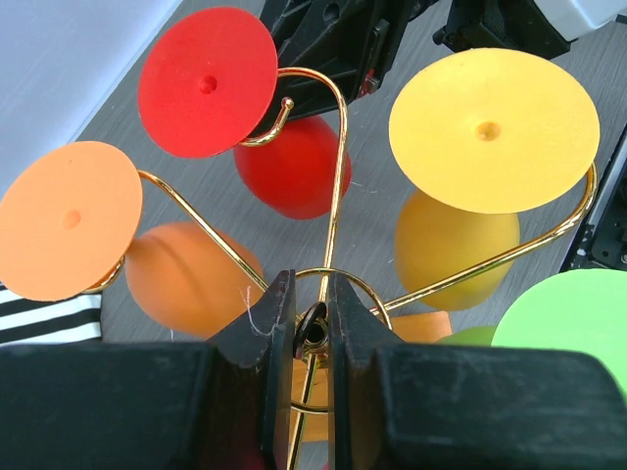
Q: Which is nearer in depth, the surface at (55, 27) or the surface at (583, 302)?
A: surface at (583, 302)
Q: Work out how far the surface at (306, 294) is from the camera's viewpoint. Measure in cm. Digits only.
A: 48.0
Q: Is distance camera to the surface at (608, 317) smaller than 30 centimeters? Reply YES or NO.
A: YES.
